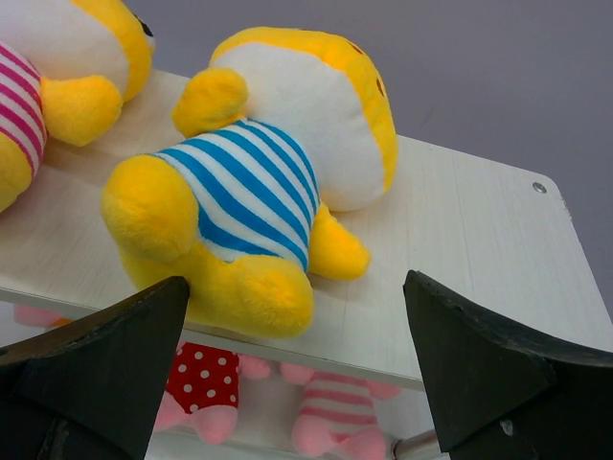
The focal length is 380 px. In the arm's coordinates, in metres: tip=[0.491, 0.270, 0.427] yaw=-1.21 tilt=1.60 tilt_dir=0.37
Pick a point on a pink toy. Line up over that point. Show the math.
Pink toy: pixel (337, 422)
Going straight down, the gripper lands at: (295, 281)
Gap right in the picture ≈ 0.092 m
Gap up in the picture ≈ 0.025 m (measured in the arm's xy plane; from this camera angle, the point appears below the landing spot)
Picture right, in the arm's axes = (cos(yaw), sin(yaw)) = (cos(-1.21), sin(-1.21)) = (0.353, -0.936)
Picture up, in the arm's axes = (-sin(yaw), cos(yaw)) = (0.936, 0.353)
Move = gap right × picture right + gap up × picture up = 0.092 × (0.353, -0.936) + 0.025 × (0.936, 0.353) = (0.056, -0.077) m
Target = tip + move = (0.491, 0.270) + (0.056, -0.077) = (0.547, 0.193) m
Distance to move = √(0.056² + (-0.077)²) = 0.095 m
Lined up already (within 0.02 m)? 0.095 ≥ 0.02, so no
